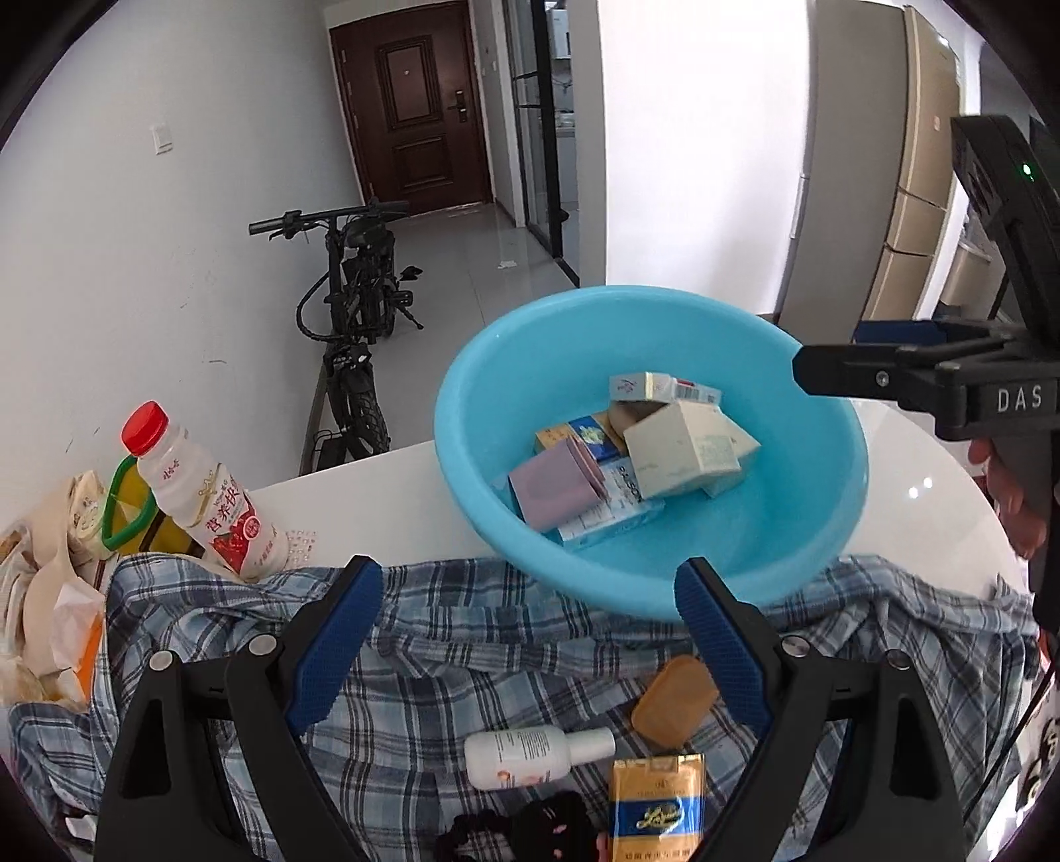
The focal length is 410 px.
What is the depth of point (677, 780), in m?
0.163
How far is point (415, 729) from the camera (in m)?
0.217
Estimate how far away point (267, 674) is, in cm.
5.8
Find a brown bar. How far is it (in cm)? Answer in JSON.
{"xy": [673, 703], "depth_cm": 20.4}
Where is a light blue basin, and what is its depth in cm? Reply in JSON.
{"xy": [795, 531], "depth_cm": 22.0}
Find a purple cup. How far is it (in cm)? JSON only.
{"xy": [557, 488], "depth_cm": 29.3}
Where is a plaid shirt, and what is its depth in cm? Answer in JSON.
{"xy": [464, 650], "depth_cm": 24.9}
